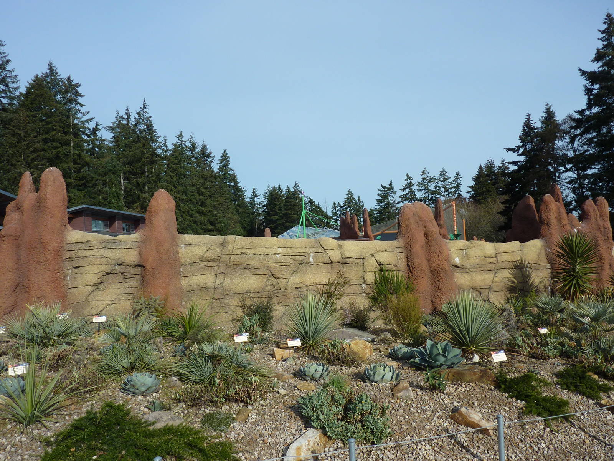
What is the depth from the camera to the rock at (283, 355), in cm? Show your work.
Edges: (273, 354), (293, 355)
True size across the line of sight ≈ 22.7 cm
Size in the image = sqrt((293 - 273)^2 + (355 - 354)^2) = 20 px
Focal length ≈ 440 px
Distance = focal length * true size / size in the image = 440 * 22.7 / 20 = 499.4 cm
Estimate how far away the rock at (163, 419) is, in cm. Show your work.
Edges: (142, 418), (183, 420)
True size across the line of sight ≈ 29.9 cm
Size in the image = sqrt((183 - 142)^2 + (420 - 418)^2) = 41 px
Distance = focal length * true size / size in the image = 440 * 29.9 / 41 = 320.9 cm
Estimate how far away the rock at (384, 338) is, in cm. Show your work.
Edges: (374, 337), (393, 339)
True size across the line of sight ≈ 24.6 cm
Size in the image = sqrt((393 - 374)^2 + (339 - 337)^2) = 19 px
Distance = focal length * true size / size in the image = 440 * 24.6 / 19 = 569.7 cm
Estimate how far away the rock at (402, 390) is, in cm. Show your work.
Edges: (392, 393), (413, 393)
True size across the line of sight ≈ 18.9 cm
Size in the image = 413 - 392 = 21 px
Distance = focal length * true size / size in the image = 440 * 18.9 / 21 = 396.0 cm
